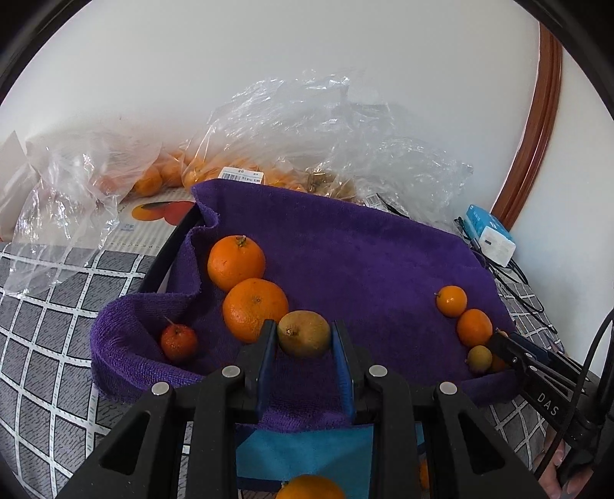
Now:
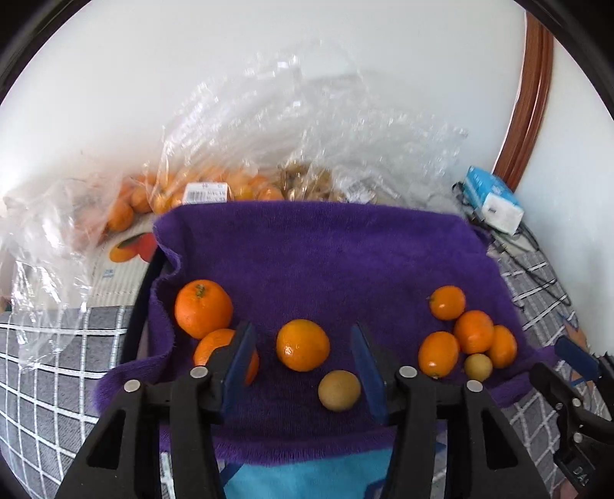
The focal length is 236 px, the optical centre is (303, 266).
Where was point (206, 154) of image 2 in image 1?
[245, 144]
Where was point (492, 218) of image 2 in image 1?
[487, 249]
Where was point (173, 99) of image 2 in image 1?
[223, 91]
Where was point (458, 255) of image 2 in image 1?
[458, 269]
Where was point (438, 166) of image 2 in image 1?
[443, 196]
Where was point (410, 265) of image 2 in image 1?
[417, 270]
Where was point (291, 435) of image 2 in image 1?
[313, 396]
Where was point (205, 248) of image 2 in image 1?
[236, 221]
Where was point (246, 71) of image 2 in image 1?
[301, 79]
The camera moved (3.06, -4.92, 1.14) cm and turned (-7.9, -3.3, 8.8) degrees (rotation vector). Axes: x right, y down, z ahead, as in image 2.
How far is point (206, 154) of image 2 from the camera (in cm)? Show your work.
In image 1: (245, 144)
Lens distortion: too large to triangulate
Depth ~ 24.8 cm
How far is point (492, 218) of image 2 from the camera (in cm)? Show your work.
In image 1: (487, 249)
Lens distortion: too large to triangulate
Depth ~ 30.6 cm
